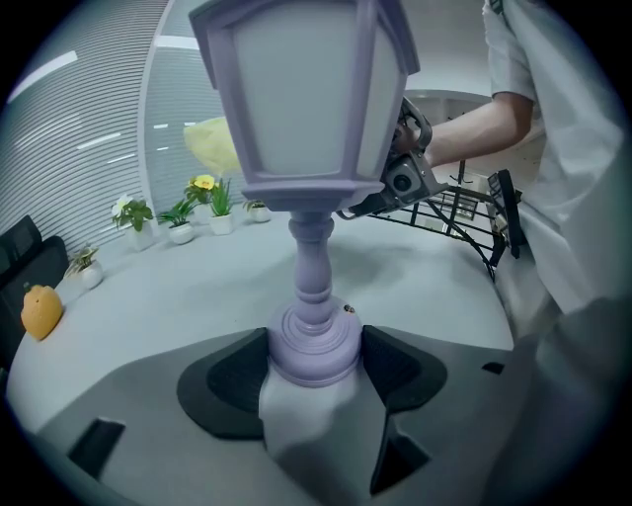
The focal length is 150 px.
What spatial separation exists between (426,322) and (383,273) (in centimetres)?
8.5

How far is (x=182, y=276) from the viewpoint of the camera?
0.582 feet

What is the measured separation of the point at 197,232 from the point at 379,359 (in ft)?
1.599

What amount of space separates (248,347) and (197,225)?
0.529 metres

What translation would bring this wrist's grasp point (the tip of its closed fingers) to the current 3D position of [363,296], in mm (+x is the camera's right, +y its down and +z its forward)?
(43, -7, 42)

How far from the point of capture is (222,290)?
15.8cm

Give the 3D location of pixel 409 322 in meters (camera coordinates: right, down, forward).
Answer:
(0.087, 0.065, 0.119)

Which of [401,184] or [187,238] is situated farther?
[187,238]

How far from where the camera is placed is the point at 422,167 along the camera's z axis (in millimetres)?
112

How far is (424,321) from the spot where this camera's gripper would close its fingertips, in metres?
0.096

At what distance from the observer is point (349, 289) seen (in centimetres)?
16.4

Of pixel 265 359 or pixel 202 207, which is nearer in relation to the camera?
pixel 265 359

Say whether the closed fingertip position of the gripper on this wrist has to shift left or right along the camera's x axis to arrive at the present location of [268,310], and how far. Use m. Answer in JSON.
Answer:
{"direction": "left", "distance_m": 0.055}

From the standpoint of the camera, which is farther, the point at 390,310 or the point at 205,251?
the point at 205,251

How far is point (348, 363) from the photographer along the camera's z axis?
0.290 feet

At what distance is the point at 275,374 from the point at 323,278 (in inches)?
2.81

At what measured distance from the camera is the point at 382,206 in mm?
149

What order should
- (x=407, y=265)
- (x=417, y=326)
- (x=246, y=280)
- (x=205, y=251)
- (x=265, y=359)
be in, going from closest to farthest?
(x=265, y=359) → (x=417, y=326) → (x=246, y=280) → (x=407, y=265) → (x=205, y=251)

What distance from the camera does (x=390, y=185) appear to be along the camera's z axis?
0.134 metres

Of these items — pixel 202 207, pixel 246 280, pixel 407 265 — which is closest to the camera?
pixel 246 280

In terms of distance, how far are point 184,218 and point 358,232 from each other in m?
0.418

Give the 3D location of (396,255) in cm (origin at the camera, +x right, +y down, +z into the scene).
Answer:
(13.5, 0.3, 23.4)

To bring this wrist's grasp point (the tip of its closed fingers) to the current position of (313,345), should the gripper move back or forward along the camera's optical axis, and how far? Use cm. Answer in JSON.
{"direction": "back", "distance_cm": 3.3}

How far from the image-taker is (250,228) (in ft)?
1.201

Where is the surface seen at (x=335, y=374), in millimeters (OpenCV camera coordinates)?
(11, 74, 77)

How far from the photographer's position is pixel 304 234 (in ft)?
0.202

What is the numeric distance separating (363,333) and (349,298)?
0.064 metres
